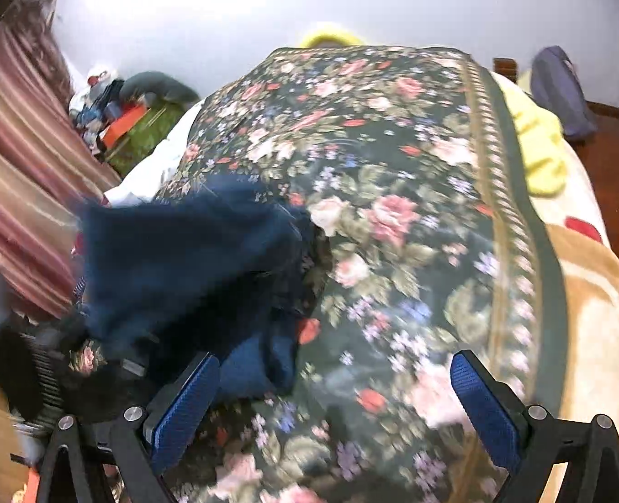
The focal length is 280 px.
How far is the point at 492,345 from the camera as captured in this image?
16.0 cm

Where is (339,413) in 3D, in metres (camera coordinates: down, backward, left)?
(0.122, -0.187, -0.021)

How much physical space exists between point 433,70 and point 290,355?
0.49 m

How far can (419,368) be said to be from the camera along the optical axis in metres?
0.18

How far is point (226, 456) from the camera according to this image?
19.0 centimetres

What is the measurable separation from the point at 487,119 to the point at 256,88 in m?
0.54

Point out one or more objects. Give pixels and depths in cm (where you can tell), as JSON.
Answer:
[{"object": "yellow cloth", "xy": [537, 146], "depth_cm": 24.9}, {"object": "curtain", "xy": [12, 169]}, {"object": "peach blanket", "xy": [601, 320]}, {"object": "dark green bedspread", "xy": [423, 246], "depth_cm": 22.4}]

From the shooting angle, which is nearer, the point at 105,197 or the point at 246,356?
the point at 246,356

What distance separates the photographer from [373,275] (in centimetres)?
24.5

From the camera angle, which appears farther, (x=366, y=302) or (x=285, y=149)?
(x=285, y=149)

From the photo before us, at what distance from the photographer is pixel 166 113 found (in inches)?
56.25

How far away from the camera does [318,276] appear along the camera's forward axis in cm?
27.2

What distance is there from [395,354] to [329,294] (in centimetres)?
8.4

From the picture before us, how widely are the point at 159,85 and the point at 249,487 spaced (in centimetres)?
179.5

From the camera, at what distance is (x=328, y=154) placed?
31.7cm

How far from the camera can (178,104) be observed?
1.50 meters

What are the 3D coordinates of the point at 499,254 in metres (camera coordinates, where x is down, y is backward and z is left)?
(0.000, -0.180, -0.145)

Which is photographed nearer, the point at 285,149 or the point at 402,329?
the point at 402,329
